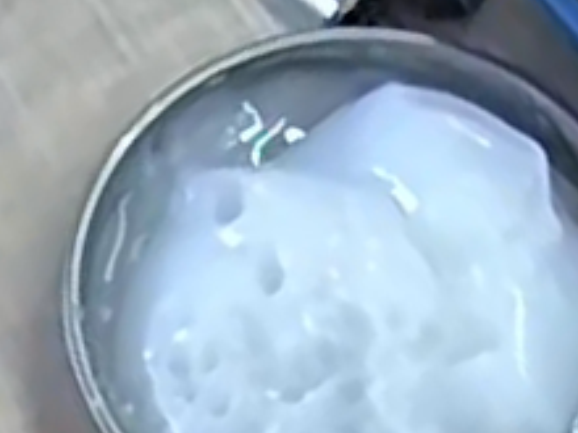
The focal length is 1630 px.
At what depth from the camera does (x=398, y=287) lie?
0.36m

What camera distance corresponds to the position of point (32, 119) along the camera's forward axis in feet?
1.36

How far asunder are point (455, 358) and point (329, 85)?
0.08 m

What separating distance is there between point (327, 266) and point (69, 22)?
11.3 cm

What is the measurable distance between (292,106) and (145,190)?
0.143 feet

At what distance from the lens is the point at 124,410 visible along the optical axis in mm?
361

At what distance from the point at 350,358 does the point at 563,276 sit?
5.2cm

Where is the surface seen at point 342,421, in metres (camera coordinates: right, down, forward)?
(0.012, 0.045, 0.361)

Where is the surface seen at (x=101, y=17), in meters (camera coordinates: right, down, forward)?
(-0.050, -0.053, 0.429)

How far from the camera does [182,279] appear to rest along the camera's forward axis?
369mm

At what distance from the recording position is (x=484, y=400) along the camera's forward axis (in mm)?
357

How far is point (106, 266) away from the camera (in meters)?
0.39

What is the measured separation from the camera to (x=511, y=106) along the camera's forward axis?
0.40m

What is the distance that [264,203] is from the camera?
370mm

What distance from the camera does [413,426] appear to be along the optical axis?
0.36 m

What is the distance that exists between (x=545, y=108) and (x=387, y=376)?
8.0cm

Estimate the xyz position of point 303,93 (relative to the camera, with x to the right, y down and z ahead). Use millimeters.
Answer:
(4, -31, 406)

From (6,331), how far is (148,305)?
0.131 ft
